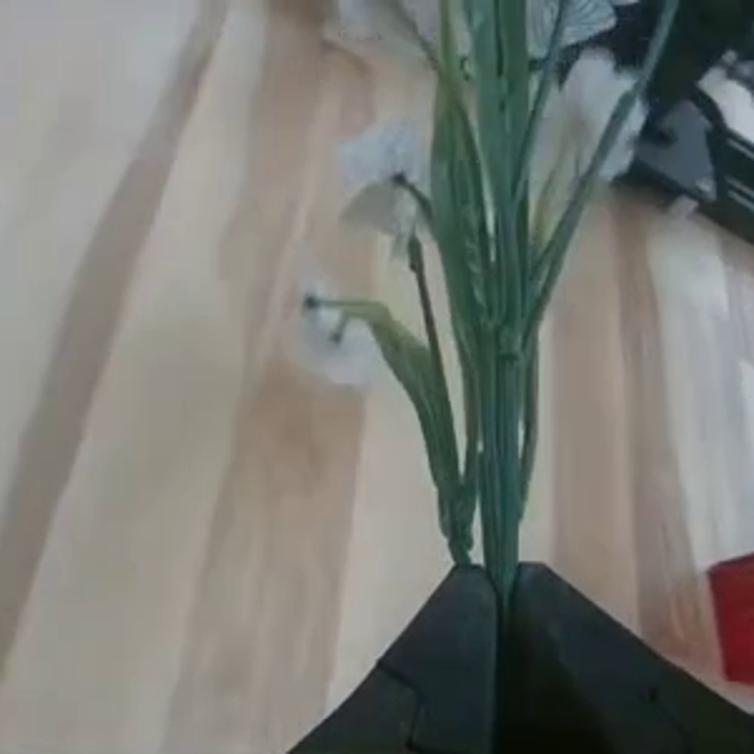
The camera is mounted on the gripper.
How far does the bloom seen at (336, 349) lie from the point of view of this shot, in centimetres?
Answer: The bloom seen at (336, 349) sits about 30.7 centimetres away.
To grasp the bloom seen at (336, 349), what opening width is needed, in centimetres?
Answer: Around 3.7 centimetres across.
